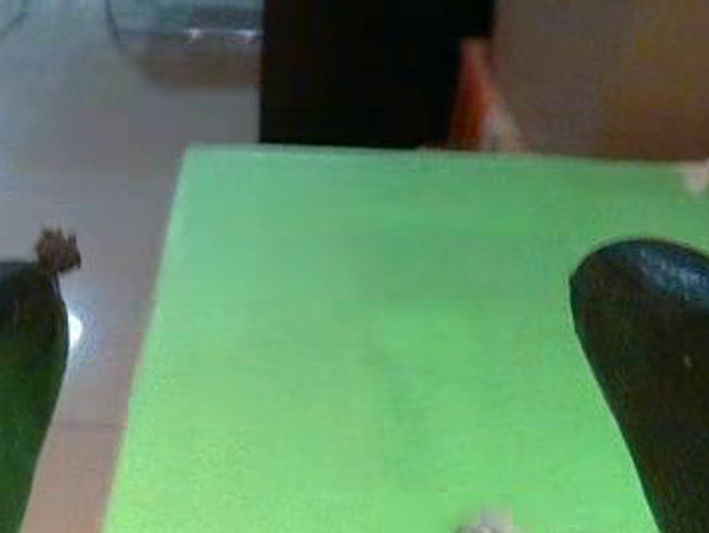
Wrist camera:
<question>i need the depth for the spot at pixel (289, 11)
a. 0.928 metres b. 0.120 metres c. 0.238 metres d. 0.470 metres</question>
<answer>a</answer>
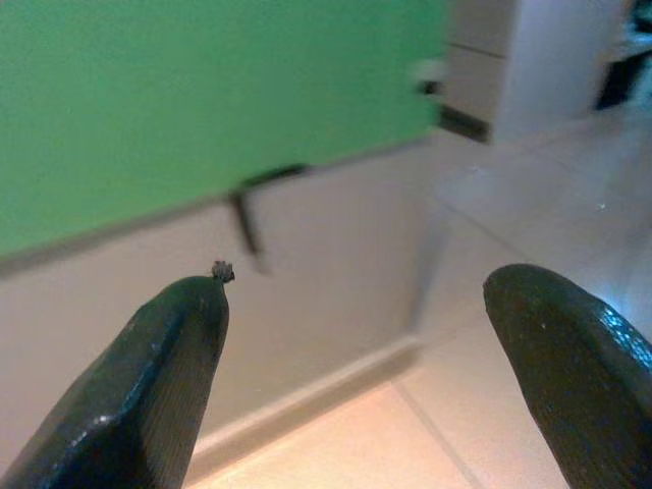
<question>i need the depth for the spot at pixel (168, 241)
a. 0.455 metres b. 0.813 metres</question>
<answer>a</answer>
